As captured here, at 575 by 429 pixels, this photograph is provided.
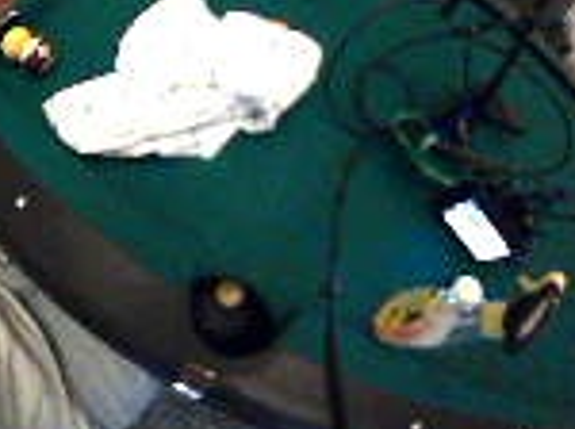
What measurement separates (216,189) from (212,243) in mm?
74

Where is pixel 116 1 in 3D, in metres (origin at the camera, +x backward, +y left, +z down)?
(-0.405, 0.327, -0.412)

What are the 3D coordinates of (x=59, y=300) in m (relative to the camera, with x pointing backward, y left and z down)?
(-0.284, 0.268, 0.119)

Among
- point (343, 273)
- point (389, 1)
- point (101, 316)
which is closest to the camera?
point (101, 316)

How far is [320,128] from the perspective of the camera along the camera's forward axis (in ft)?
1.469

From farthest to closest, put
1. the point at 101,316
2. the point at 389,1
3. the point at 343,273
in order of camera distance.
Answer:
1. the point at 389,1
2. the point at 343,273
3. the point at 101,316

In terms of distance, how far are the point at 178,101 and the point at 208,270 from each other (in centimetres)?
22.9

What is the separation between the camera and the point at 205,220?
37.5 cm

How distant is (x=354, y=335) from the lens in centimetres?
34.3

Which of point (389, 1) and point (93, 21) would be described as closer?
point (93, 21)

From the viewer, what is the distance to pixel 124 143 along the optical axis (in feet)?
1.103

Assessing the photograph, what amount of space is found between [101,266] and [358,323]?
34.2 cm

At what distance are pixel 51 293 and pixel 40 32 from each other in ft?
1.605

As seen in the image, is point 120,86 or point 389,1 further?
point 389,1

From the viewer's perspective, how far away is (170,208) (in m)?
0.367

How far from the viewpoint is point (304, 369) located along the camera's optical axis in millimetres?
326

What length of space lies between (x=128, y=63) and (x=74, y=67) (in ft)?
0.346

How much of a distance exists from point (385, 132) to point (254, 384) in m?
0.421

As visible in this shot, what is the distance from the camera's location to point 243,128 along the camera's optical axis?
1.333 feet

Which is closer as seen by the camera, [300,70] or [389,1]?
[300,70]

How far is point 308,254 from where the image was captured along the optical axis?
0.400 metres

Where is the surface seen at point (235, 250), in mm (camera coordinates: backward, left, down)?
(-376, 66, 48)

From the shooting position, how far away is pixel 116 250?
30.9cm
